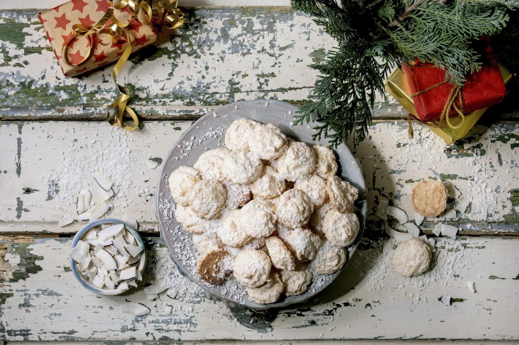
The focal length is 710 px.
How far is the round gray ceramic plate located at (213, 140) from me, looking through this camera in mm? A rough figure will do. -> Approximately 920 millimetres.
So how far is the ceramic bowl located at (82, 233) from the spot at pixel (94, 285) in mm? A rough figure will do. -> My estimate is 70 millimetres.
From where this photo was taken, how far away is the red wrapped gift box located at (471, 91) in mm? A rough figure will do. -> I'd estimate 893 millimetres.
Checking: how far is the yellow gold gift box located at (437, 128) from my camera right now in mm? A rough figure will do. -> Somewhere near 958 millimetres.
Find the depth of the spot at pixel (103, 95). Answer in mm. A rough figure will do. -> It's about 982 millimetres away.
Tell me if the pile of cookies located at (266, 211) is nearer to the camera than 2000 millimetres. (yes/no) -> Yes
